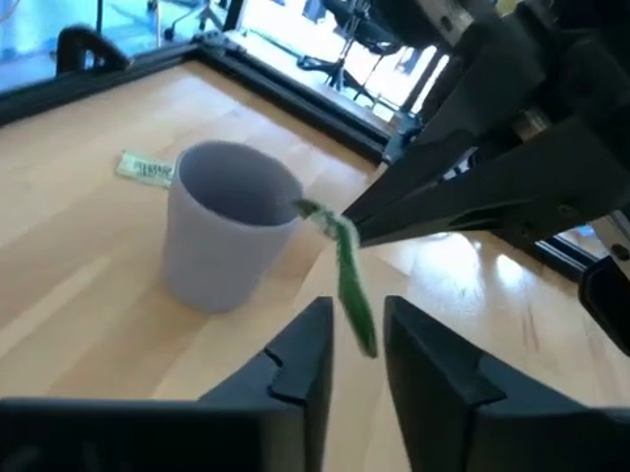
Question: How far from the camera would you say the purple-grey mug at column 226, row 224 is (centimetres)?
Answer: 24.7 centimetres

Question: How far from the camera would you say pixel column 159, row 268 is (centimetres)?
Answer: 32.6 centimetres

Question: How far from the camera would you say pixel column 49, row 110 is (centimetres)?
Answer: 40.0 centimetres

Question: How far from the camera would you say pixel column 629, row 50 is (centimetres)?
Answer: 13.9 centimetres

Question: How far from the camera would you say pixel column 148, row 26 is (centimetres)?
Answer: 265.0 centimetres

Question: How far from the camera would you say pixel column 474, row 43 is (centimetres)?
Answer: 16.4 centimetres

